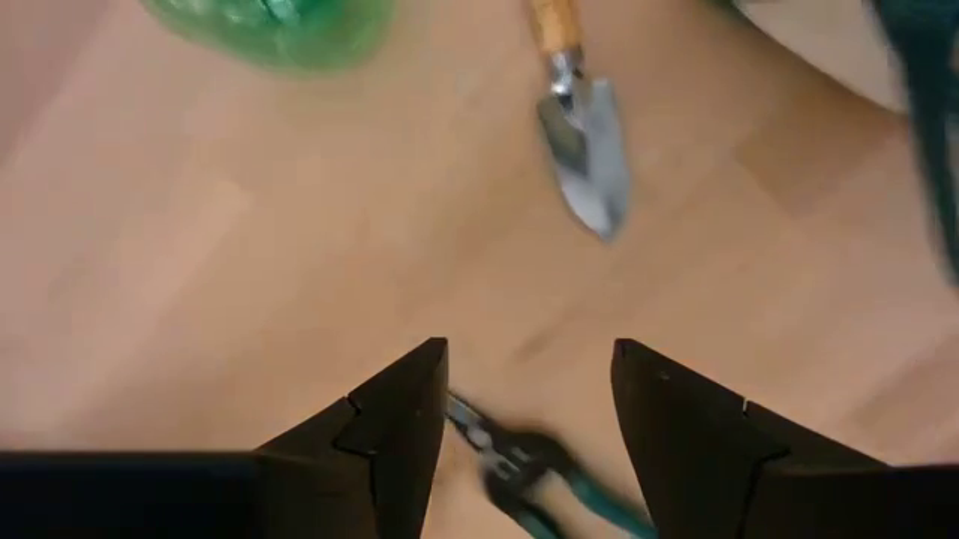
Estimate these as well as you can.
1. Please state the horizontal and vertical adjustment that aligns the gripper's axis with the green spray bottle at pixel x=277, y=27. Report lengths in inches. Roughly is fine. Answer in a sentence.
Shift it 4 inches left and 3 inches up.
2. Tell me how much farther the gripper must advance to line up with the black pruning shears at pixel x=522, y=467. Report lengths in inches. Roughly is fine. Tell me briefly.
4 inches or so.
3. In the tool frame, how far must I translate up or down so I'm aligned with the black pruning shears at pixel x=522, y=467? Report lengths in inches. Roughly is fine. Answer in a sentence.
You'd move 5 inches down.
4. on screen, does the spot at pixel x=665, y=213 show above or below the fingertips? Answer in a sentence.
The spot at pixel x=665, y=213 appears above the fingertips in the 2D image.
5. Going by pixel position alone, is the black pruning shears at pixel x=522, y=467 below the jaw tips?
Yes.
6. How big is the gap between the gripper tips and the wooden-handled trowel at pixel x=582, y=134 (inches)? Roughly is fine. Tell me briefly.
roughly 5 inches
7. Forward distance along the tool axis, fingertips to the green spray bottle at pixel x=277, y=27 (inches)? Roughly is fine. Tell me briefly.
Estimated 5 inches.
